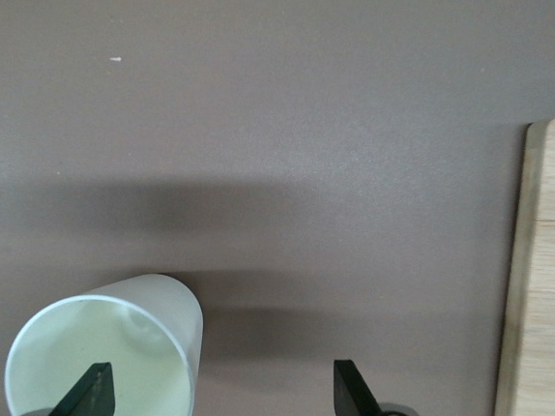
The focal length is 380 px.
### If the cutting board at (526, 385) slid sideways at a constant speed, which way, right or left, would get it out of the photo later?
left

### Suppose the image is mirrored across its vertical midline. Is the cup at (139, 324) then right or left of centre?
right

